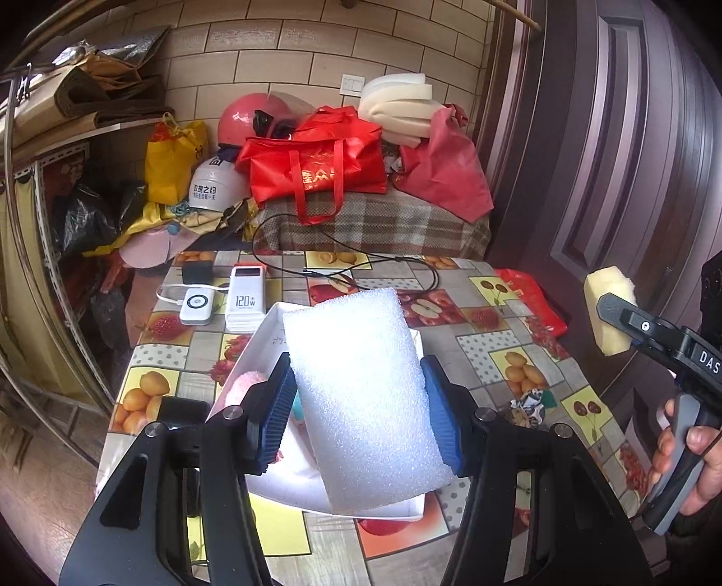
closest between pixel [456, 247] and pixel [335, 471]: Pixel [335, 471].
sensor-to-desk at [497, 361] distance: 0.483m.
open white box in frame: Yes.
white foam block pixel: [361, 401]
